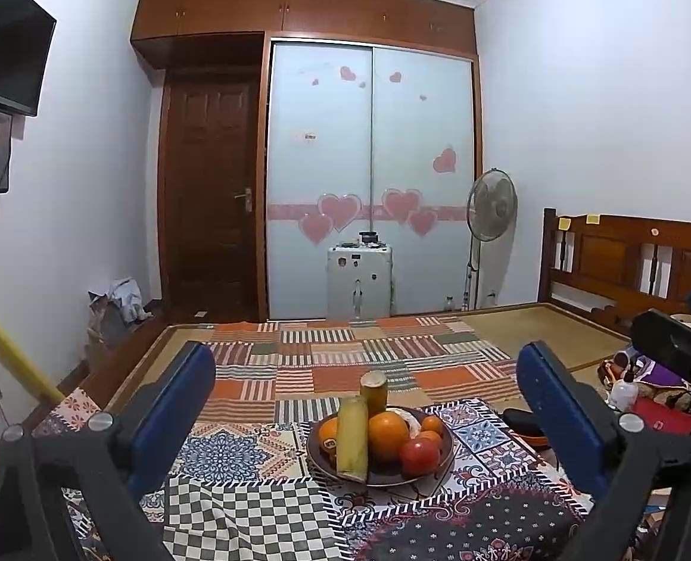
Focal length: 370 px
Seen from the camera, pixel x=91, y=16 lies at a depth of 1.23 m.
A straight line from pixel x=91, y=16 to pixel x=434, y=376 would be 2.38 m long.
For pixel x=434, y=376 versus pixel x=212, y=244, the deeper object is pixel x=212, y=244.
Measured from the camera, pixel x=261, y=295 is 2.35 m away.
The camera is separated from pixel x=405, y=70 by 2.20 m.
